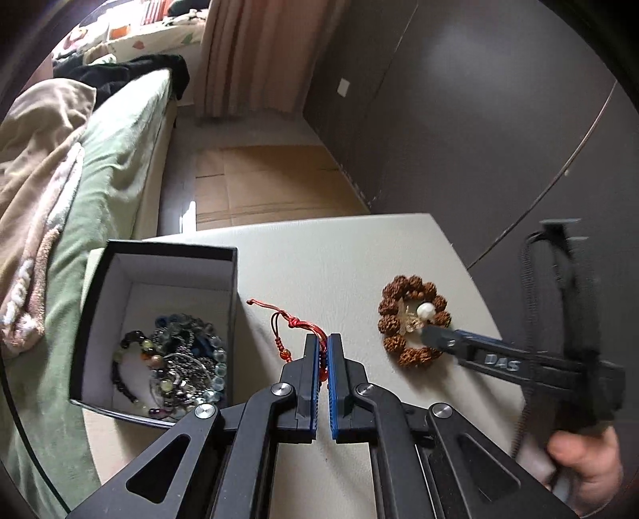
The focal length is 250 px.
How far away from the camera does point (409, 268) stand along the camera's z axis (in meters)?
0.27

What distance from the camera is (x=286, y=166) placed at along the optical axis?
104.5 centimetres

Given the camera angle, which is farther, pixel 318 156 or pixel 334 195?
pixel 318 156

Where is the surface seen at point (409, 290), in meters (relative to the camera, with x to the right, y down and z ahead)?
(0.088, 0.013, 0.235)

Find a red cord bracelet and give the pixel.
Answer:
[298, 323]

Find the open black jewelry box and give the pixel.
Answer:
(100, 304)

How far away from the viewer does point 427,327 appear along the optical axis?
0.19m

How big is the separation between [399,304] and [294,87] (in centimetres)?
149.0

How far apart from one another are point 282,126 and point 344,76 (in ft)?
1.64

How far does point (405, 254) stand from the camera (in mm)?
276

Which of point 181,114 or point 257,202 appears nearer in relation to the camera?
point 257,202

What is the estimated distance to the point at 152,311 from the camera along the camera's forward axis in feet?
0.54

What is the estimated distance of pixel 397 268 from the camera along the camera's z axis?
26.3 centimetres

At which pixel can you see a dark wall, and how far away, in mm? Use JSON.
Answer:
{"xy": [479, 120], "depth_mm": 465}

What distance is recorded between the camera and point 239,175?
940 mm

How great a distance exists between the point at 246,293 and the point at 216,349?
62 mm

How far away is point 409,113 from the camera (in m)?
0.68

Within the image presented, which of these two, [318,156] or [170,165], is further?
[318,156]

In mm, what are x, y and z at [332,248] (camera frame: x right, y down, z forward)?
(11, -31, 253)

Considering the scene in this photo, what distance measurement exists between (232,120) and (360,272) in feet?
4.75
